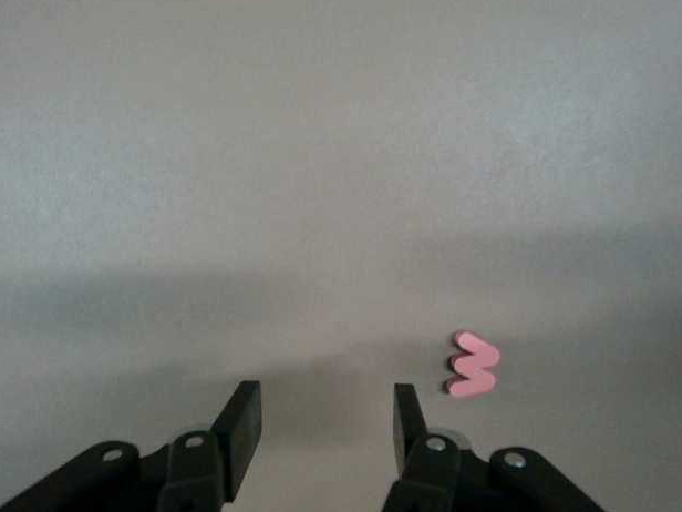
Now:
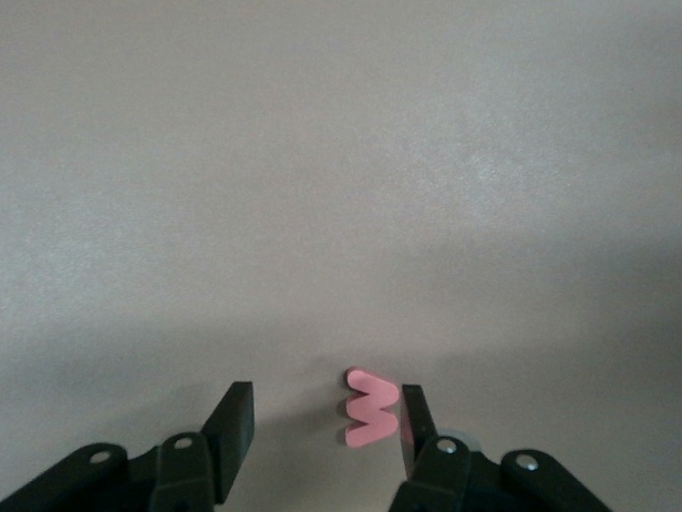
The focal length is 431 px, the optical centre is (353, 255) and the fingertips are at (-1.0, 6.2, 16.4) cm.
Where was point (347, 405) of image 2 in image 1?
[453, 361]
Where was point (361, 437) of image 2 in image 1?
[462, 389]
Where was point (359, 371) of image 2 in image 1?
[469, 334]
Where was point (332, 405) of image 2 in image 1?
[438, 359]
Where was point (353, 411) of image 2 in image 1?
[459, 367]
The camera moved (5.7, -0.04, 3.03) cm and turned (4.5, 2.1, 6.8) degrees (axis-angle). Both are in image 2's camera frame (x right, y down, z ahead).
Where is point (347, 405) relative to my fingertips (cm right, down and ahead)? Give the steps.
Same point in image 1: (453, 361)
Lens distortion: small
Corrected for the turn = (453, 361) rotated by (-4.5, -2.1, -6.8) degrees = (452, 385)
Shift in x = 452 - 347 = 105 px
Pixels from centre = 452 - 353 = 99 px
Depth = (focal length * move right - pixels from centre * move ahead) / shift = (431 * 5.7 - 99 * 3.03) / 105 = (2456.7 - 299.97) / 105 = 2156.73 / 105 = 20.5 cm
Right of the camera = (x - centre x) * depth / focal length = (347 - 353) * 20.5 / 431 = -0.3 cm
Down from the camera = (y - centre y) * depth / focal length = (405 - 255) * 20.5 / 431 = 7.1 cm
From the fingertips = (right, down, depth) - fingertips = (-0.3, 7.1, 20.5) - (-1.0, 6.2, 16.4) = (0.7, 0.9, 4.1) cm
Between the fingers? no
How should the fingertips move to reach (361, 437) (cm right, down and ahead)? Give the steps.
Same point in image 1: (462, 389)
Lens distortion: small
Corrected for the turn = (462, 389) rotated by (-4.5, -2.1, -6.8) degrees = (465, 412)
Shift in x = 465 - 361 = 104 px
Pixels from centre = 465 - 353 = 112 px
Depth = (focal length * move right - pixels from centre * move ahead) / shift = (431 * 5.7 - 112 * 3.03) / 104 = (2456.7 - 339.36) / 104 = 2117.34 / 104 = 20.4 cm
Right of the camera = (x - centre x) * depth / focal length = (361 - 353) * 20.4 / 431 = 0.4 cm
Down from the camera = (y - centre y) * depth / focal length = (437 - 255) * 20.4 / 431 = 8.6 cm
From the fingertips = (right, down, depth) - fingertips = (0.4, 8.6, 20.4) - (-1.0, 6.2, 16.4) = (1.4, 2.4, 4.0) cm
Between the fingers? no
